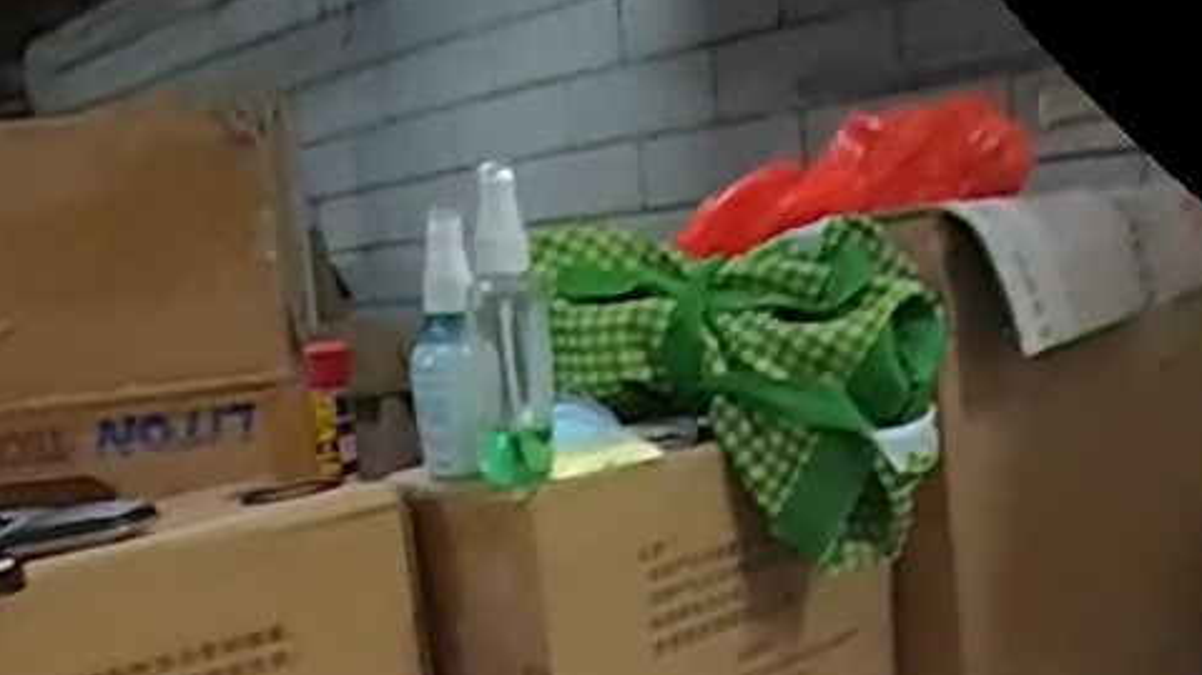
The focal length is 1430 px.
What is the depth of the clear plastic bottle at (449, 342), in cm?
65.6
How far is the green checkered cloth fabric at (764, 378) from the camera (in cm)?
71.4
